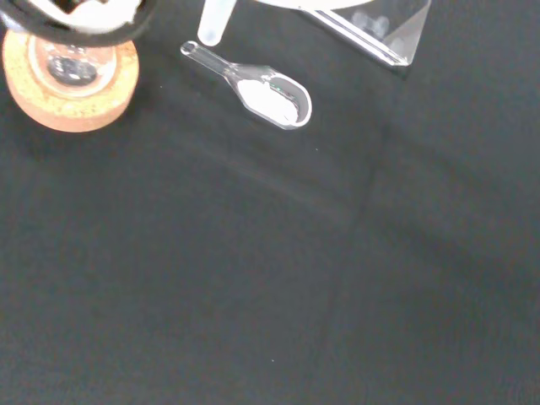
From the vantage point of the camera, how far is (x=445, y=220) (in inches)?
17.76

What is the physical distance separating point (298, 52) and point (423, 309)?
0.23 meters

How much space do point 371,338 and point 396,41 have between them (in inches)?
10.23

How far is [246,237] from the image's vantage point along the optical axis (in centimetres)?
37.6

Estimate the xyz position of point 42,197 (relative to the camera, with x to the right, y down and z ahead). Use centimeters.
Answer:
(-14.5, -0.4, 32.8)

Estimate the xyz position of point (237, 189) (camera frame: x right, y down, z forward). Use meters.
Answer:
(-0.026, -0.010, 0.380)

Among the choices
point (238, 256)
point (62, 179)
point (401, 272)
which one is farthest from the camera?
point (401, 272)

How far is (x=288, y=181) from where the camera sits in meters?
0.40

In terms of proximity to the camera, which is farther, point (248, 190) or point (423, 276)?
point (423, 276)

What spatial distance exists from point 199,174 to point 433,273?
215mm

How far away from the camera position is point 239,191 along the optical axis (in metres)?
0.38

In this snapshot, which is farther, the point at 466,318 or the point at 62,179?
the point at 466,318

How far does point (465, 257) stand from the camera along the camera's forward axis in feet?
1.49

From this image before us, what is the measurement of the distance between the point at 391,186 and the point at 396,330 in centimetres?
11.8

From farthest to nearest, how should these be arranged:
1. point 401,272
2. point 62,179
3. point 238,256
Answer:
point 401,272 → point 238,256 → point 62,179

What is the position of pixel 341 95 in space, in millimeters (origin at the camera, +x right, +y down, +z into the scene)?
(58, -90, 432)

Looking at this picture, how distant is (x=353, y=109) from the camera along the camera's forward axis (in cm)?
43.4

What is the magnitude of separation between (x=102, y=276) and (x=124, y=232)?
3.1 cm

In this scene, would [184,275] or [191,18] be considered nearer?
[184,275]

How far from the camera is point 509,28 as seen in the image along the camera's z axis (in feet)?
1.73

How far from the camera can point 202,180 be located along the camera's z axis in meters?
0.37

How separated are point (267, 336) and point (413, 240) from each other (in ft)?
0.50

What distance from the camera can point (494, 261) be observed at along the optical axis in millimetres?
465
